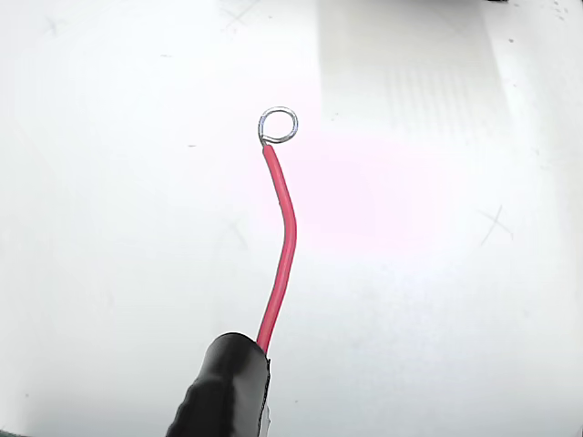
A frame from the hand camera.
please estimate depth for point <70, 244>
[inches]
Close to 9.8 inches.
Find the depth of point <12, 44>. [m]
About 0.299 metres from the camera.
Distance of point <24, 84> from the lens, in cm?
Estimated at 28.6 centimetres.
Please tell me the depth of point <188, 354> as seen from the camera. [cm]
Close to 23.0 centimetres.
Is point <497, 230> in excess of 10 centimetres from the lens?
yep
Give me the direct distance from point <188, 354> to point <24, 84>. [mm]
It comes to 168 millimetres.
